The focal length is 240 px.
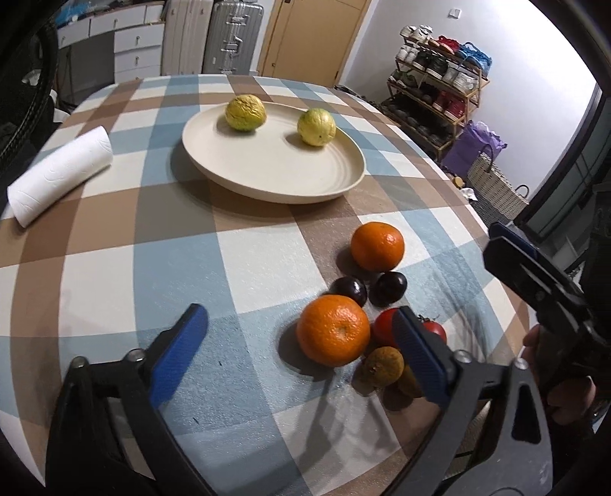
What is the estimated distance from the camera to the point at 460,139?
125.0cm

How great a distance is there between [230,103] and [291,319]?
0.917 feet

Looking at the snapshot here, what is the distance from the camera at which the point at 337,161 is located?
0.310 metres

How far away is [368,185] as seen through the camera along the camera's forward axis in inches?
12.16

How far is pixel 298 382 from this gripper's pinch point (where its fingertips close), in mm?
61

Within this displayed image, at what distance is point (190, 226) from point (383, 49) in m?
2.978

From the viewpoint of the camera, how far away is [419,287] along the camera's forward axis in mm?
221

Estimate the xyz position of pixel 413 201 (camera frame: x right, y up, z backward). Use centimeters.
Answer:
(17.3, 5.9, -32.3)

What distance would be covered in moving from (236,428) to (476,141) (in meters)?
1.736

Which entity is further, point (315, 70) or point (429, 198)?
point (315, 70)

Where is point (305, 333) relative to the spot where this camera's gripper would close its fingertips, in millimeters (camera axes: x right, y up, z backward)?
(4, -23, -7)

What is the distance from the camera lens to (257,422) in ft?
0.371

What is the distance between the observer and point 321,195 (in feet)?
0.702

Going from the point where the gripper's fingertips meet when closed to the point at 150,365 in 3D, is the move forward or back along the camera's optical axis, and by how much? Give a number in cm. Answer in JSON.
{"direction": "back", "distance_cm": 7.0}

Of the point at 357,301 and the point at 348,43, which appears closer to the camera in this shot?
the point at 357,301

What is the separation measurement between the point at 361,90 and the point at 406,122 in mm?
1195

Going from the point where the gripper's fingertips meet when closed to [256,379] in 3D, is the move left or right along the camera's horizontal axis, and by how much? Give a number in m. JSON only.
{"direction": "left", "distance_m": 0.027}

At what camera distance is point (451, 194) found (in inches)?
15.64

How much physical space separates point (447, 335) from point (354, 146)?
0.880ft

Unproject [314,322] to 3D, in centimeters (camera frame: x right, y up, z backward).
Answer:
(0.9, -5.0, -13.7)

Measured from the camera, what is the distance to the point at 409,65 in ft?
4.426

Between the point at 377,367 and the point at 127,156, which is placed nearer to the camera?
the point at 377,367

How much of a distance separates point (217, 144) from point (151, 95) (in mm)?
275

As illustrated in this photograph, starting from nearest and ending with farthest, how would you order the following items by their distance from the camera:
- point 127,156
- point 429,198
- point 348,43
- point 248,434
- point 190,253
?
point 248,434
point 190,253
point 127,156
point 429,198
point 348,43

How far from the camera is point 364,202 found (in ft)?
0.920

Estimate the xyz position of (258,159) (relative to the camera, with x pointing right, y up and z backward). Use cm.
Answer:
(-4.9, 9.8, -26.9)

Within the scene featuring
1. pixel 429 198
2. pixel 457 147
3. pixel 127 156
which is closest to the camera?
pixel 127 156
